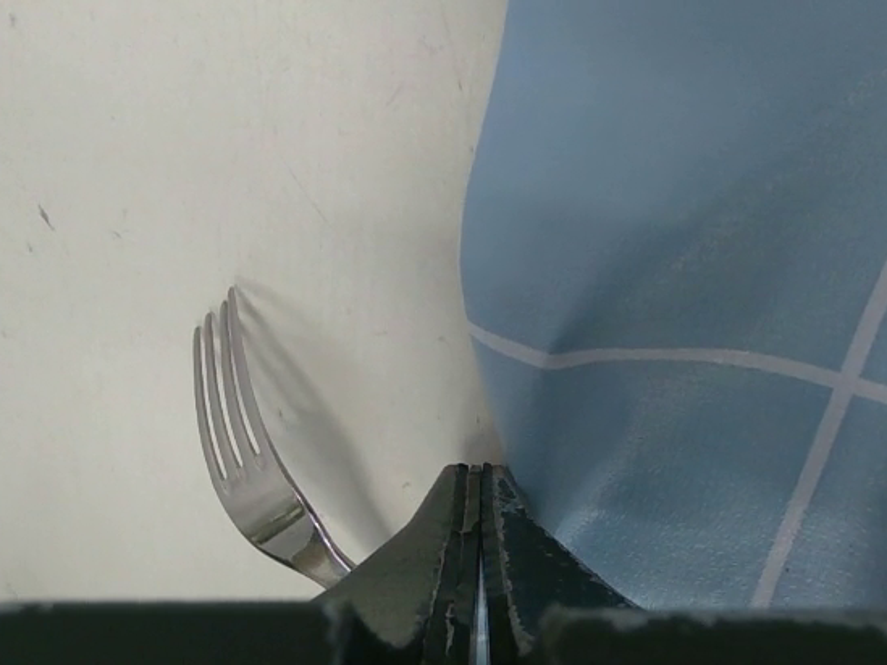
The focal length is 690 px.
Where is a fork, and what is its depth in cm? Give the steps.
Position in the image: (272, 515)
Opposite edges: (199, 329), (304, 575)
Size in pixels = √((304 - 199)² + (575 - 329)²) = 267 px
Actual size ≈ 7.1 cm
Distance from the camera = focal length × actual size / size in pixels = 690 × 7.1 / 267 = 18.3 cm
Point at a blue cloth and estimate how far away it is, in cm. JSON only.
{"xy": [719, 138], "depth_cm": 11.1}
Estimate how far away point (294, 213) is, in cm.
15.8
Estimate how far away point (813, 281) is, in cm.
11.2
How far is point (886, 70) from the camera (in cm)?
9.9
